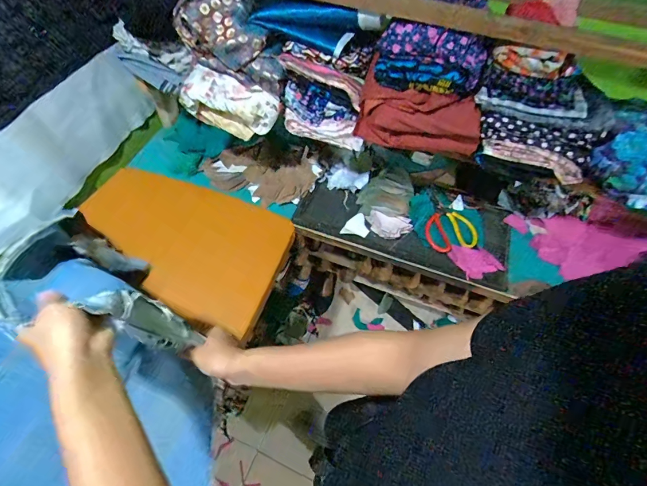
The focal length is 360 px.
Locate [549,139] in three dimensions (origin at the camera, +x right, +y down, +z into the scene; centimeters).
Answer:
(40.6, -18.6, 65.3)

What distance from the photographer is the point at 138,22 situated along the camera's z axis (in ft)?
2.386

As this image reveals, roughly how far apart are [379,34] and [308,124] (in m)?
0.212

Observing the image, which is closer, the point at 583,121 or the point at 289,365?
the point at 289,365

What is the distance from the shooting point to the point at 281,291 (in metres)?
1.421

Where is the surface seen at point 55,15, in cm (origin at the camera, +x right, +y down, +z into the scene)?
(-56.4, -47.8, 72.3)

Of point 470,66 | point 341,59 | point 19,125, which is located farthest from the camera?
point 19,125

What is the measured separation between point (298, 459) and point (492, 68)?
119.8 centimetres

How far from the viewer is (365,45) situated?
654 millimetres

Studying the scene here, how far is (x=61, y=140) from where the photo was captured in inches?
33.65

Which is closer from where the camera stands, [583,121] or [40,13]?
[583,121]

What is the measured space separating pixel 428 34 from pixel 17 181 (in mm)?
944

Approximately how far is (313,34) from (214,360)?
57.6 centimetres

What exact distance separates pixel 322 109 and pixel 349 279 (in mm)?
754

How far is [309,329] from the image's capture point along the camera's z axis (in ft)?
4.662

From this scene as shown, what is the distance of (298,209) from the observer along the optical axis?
92.6 centimetres

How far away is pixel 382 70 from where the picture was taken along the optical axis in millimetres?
632

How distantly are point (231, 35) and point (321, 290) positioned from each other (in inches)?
38.72

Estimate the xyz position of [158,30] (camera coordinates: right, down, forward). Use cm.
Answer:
(-34.9, -44.9, 73.3)

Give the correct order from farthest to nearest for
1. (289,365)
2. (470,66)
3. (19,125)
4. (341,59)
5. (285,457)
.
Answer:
(285,457) > (19,125) > (341,59) > (470,66) > (289,365)

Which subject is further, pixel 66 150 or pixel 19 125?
pixel 66 150

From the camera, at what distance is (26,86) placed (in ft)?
2.380

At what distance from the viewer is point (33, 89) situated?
74.1 centimetres
